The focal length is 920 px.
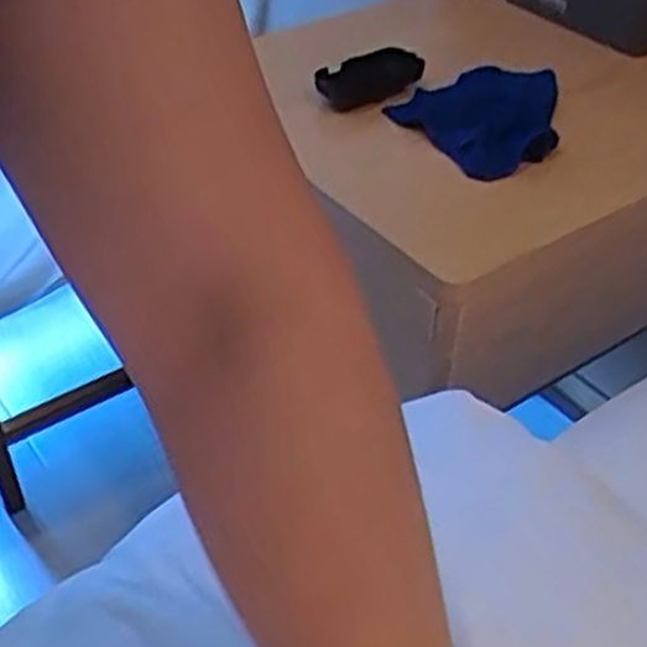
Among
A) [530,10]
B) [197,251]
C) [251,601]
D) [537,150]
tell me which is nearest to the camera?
[197,251]

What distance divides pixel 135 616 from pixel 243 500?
202 mm

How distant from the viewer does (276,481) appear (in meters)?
0.29

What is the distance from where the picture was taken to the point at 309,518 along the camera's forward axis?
29.4cm

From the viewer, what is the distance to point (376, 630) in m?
0.30

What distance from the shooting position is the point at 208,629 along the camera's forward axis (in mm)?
447

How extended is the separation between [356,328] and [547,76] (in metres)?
0.68

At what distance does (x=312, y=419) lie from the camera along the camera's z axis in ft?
0.95

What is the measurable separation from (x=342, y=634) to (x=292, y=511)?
4.4 cm

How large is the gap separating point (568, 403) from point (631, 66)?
581 millimetres

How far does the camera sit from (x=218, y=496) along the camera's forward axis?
1.010 ft

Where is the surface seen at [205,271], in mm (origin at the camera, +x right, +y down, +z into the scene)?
(-36, -16, 284)

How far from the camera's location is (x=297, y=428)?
0.954 ft

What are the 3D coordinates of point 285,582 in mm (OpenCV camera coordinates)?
(-13, 85, 300)

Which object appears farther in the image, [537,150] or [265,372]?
[537,150]

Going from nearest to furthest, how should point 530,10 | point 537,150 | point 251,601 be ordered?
point 251,601, point 537,150, point 530,10

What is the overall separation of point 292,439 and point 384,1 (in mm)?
973

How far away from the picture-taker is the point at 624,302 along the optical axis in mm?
841

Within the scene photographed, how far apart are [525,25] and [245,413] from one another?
0.87 m

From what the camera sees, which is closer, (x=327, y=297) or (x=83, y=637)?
(x=327, y=297)

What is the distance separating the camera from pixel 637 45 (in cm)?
95.7

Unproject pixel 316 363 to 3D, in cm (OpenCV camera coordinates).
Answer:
(-0.2, 1.3, 28.9)

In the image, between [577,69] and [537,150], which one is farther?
[577,69]
